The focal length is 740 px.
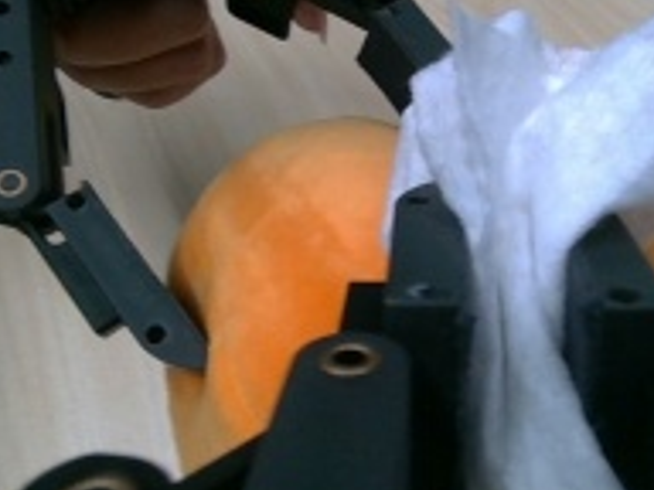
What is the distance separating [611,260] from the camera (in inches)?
3.04

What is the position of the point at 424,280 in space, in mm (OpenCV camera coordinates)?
(10, 4, 75)

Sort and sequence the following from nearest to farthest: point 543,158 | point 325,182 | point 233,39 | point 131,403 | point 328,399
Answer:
point 328,399, point 543,158, point 325,182, point 131,403, point 233,39

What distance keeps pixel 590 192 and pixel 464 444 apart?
32mm

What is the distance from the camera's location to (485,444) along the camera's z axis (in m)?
0.078

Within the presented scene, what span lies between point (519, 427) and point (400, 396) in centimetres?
2.0

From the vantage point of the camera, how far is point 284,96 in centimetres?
32.0

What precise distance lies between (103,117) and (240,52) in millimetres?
67

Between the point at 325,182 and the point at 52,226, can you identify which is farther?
the point at 52,226

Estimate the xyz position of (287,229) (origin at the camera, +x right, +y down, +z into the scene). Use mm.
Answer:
(-5, -2, 111)

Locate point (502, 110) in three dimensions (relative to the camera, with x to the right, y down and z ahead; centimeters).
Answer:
(2.2, -1.7, 9.1)

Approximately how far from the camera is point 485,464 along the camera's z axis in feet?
0.255

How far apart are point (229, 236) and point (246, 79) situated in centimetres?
22.7

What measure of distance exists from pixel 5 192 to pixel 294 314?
0.204ft

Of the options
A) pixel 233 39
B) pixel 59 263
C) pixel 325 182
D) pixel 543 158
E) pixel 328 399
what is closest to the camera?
pixel 328 399

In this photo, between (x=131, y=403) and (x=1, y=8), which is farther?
(x=131, y=403)

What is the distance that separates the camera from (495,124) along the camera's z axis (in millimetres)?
91

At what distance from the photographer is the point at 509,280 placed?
0.084 metres

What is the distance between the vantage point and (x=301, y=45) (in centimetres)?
34.1

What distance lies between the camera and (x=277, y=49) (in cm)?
34.3

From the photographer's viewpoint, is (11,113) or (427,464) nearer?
(427,464)

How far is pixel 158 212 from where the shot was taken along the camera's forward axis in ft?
0.954

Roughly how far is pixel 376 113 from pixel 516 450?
9.44 inches
